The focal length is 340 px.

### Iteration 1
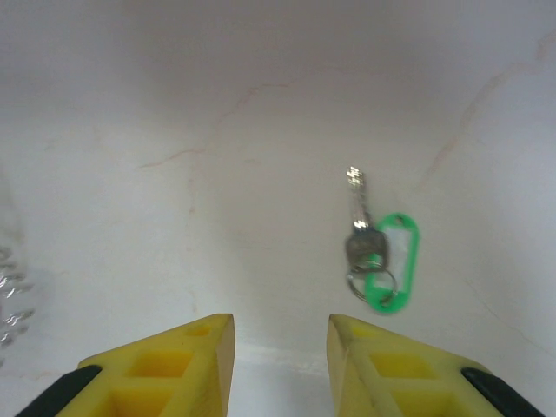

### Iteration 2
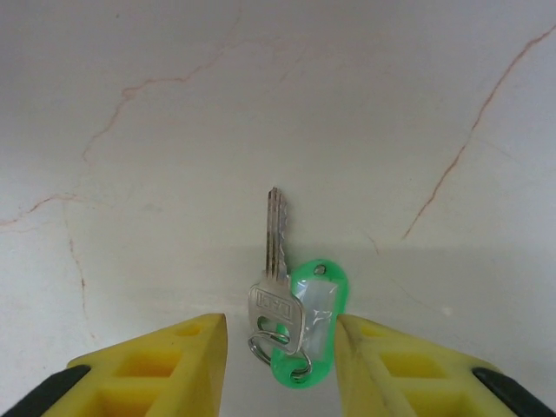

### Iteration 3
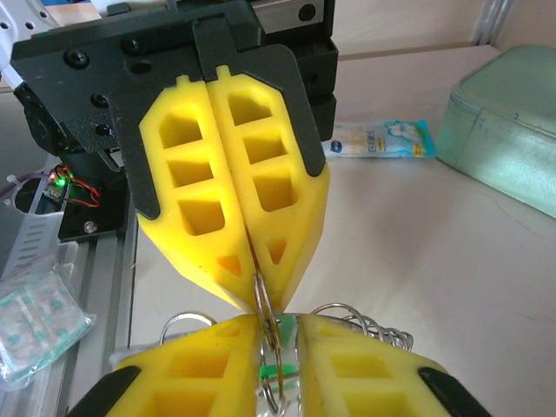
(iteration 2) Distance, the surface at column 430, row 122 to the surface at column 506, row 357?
About 3.2 inches.

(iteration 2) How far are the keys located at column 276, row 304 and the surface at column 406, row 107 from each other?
About 2.9 inches.

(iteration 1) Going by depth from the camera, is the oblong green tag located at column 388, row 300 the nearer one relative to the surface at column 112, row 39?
Yes.

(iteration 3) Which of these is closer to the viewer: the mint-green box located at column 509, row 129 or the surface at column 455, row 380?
The surface at column 455, row 380.

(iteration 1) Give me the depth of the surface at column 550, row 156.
About 6.0 inches.

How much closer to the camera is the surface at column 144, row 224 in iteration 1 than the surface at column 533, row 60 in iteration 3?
9.5 inches.

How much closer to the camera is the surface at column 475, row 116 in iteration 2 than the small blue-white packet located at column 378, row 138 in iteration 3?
14.2 inches.

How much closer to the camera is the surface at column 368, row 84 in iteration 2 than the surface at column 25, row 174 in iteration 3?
13.7 inches.

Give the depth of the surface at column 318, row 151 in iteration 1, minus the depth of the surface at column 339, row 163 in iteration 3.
-10.8 inches.

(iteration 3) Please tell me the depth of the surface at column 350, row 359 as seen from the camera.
About 2.8 inches.

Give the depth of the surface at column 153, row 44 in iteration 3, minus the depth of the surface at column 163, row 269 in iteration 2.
-0.9 inches.

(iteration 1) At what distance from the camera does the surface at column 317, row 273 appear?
About 7.0 inches.

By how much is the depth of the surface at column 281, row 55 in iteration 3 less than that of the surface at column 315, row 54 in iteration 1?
3.2 inches.

